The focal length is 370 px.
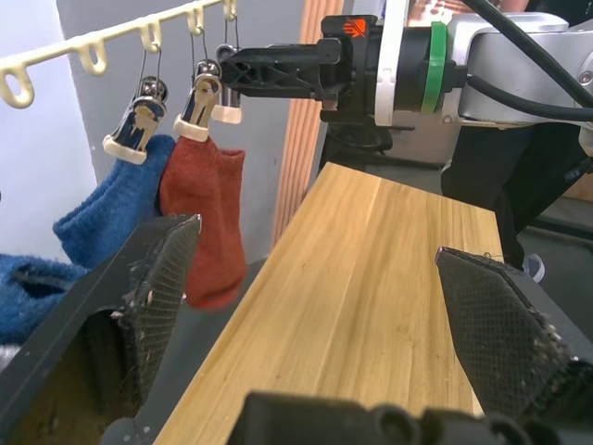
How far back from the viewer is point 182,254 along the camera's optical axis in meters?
0.09

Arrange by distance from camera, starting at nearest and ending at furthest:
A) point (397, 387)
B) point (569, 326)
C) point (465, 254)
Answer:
point (569, 326), point (465, 254), point (397, 387)

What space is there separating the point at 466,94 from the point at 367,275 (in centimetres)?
25.7

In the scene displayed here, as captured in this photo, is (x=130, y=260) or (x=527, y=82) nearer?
(x=130, y=260)

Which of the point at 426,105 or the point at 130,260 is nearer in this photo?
the point at 130,260

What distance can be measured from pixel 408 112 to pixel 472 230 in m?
0.38

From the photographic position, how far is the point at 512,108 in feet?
0.59

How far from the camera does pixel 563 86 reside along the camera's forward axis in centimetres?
16.9

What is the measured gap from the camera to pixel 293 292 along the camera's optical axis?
1.229 feet

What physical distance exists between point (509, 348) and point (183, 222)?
77 mm

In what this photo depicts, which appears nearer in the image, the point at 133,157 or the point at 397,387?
the point at 133,157

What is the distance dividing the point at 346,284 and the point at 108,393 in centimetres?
34.5

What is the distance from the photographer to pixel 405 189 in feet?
1.91

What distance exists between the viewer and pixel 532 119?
181 millimetres

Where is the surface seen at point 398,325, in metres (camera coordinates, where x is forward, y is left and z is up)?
(0.365, -0.102, -0.105)

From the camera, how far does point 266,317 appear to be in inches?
13.63

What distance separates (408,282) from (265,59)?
30.6cm

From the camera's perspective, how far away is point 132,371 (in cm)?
6.5

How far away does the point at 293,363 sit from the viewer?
322 mm

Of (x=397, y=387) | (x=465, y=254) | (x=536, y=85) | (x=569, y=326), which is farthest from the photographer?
(x=397, y=387)

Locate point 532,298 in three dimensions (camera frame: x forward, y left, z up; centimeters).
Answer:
(7.1, -4.6, -1.5)

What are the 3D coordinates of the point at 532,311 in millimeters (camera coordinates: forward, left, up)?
(68, -45, -17)
